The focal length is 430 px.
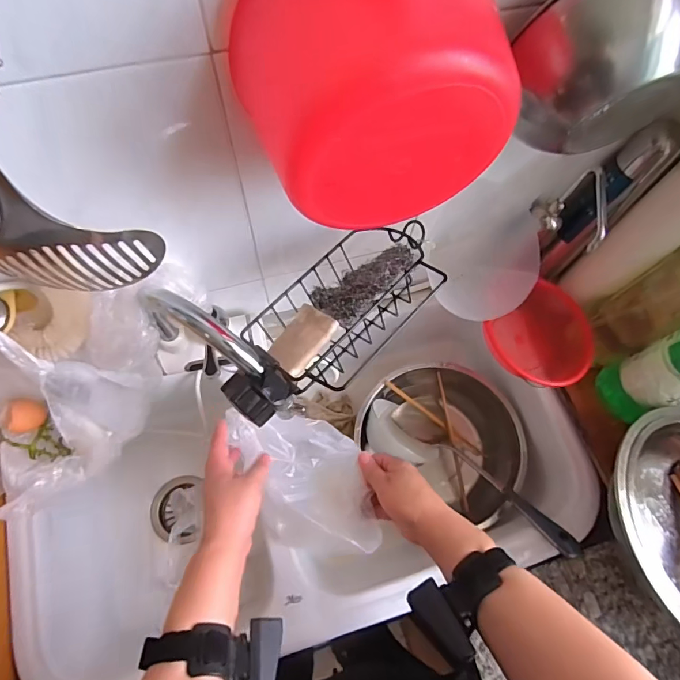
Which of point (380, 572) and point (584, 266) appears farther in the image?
point (380, 572)

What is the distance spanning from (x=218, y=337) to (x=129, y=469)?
0.436 metres

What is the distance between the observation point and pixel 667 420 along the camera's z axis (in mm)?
553

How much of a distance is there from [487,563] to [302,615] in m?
0.269

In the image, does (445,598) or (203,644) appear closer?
(203,644)

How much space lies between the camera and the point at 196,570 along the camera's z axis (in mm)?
389

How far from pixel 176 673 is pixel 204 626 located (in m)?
0.034

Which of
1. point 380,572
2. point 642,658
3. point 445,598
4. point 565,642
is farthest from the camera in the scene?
point 380,572

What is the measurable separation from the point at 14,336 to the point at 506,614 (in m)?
0.509

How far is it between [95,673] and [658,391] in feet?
2.692

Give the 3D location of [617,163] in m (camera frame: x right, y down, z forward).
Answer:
(0.331, -0.210, 0.519)

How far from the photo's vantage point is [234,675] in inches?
13.77

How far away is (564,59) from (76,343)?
49.5 cm

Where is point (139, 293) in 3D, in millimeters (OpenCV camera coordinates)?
(-194, -45, 419)

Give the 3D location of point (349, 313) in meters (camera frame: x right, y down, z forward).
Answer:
(0.010, -0.028, 0.456)

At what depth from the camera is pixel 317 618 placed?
547 millimetres

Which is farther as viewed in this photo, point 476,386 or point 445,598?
point 476,386

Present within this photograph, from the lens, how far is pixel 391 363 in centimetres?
83.1

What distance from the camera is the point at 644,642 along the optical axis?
1.829 feet

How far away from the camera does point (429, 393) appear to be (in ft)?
2.604

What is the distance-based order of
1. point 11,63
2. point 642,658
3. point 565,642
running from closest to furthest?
point 11,63
point 565,642
point 642,658

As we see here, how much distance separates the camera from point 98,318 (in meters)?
0.428

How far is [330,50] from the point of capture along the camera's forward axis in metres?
0.233
